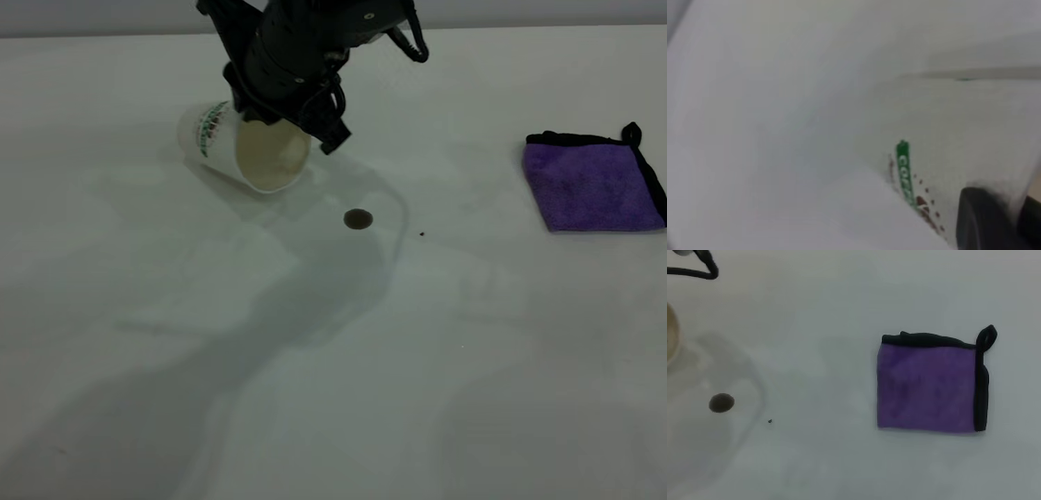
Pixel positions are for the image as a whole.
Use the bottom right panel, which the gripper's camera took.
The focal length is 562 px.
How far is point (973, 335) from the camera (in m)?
0.627
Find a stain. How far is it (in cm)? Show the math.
Pixel: (722, 404)
Opposite edges: (709, 403), (734, 403)
Apparent span = 734 - 709 = 25 px
True span ≈ 2.7 cm
Distance = focal length · true span / apparent span = 562 · 2.7 / 25 = 60.7 cm
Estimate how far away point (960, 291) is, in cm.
66.6
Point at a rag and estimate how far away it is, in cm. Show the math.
Pixel: (931, 389)
Opposite edges: (877, 379), (988, 379)
Apparent span = 988 - 877 = 111 px
True span ≈ 11.6 cm
Distance = focal length · true span / apparent span = 562 · 11.6 / 111 = 58.7 cm
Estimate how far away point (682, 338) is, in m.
0.659
